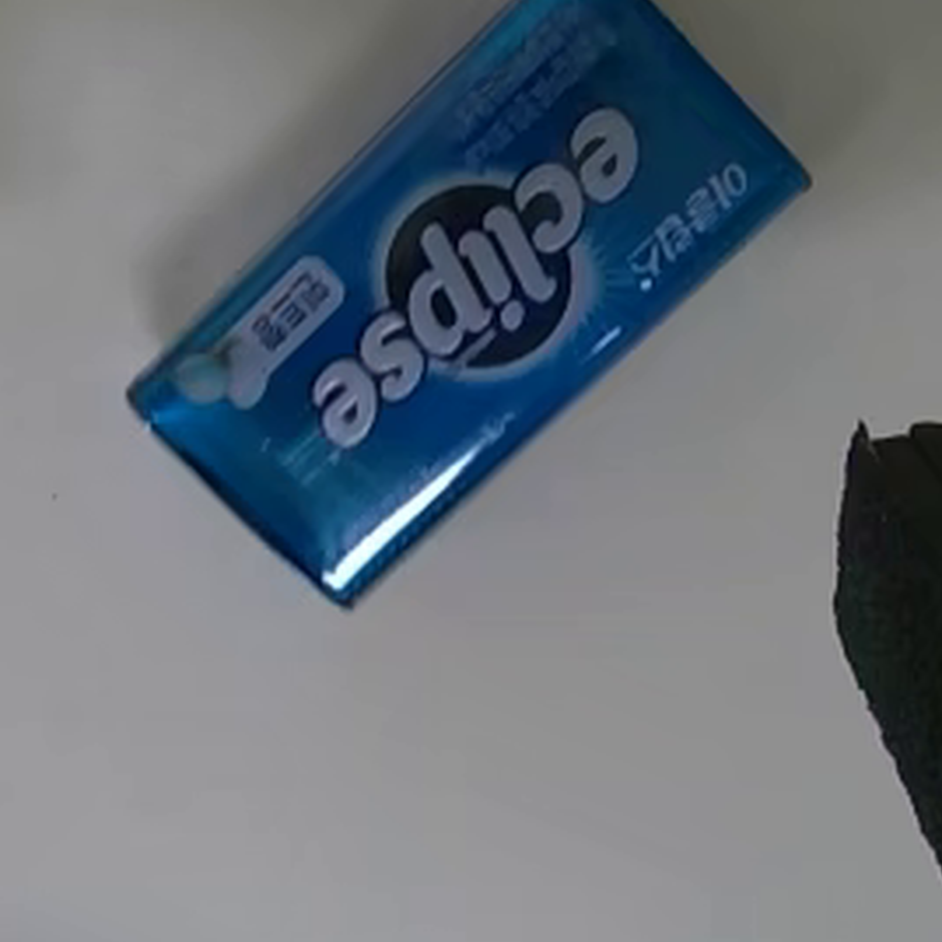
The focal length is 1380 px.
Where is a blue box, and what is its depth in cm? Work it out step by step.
Location: (572, 180)
Endpoints: (229, 502), (698, 56)
Size in pixels = sqrt((698 - 229)**2 + (502 - 56)**2) = 647 px
Real size ~ 7.6 cm
Distance from the camera = focal length * real size / size in pixels = 1380 * 7.6 / 647 = 16.2 cm
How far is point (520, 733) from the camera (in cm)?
19.5
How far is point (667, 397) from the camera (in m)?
0.18
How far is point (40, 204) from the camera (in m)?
0.18
